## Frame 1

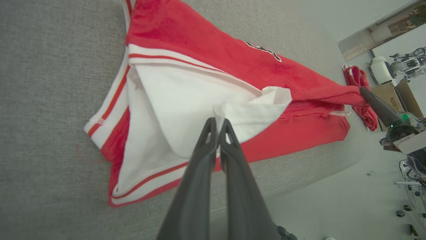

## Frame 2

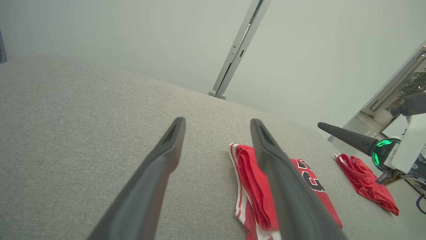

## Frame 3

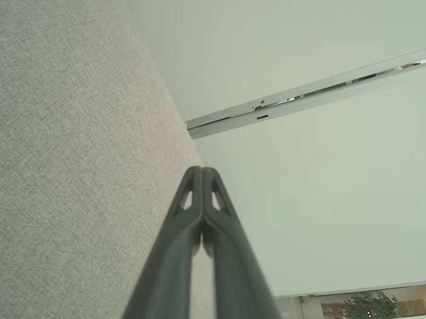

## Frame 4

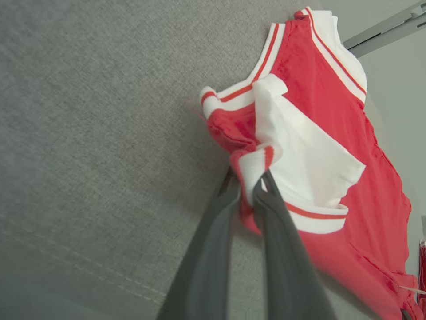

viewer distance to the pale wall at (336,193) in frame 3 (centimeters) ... 102.3
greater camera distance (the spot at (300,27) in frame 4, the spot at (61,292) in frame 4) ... spot at (300,27) in frame 4
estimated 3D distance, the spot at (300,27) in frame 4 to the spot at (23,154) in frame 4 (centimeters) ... 24.9
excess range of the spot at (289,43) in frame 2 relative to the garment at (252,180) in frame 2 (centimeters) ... 55.8
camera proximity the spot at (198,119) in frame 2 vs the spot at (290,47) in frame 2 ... spot at (198,119) in frame 2
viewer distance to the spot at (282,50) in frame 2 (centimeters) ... 84.9
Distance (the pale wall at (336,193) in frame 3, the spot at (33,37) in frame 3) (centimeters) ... 104.0
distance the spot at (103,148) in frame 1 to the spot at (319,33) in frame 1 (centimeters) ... 58.6
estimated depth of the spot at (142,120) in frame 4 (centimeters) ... 13.4
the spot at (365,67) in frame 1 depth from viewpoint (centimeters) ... 262.8
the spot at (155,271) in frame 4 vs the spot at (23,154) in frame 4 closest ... spot at (23,154) in frame 4
